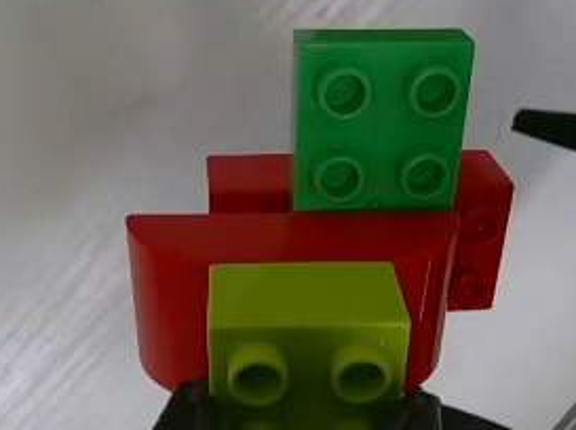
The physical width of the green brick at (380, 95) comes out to 31 mm.
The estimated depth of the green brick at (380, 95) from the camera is 148 mm.
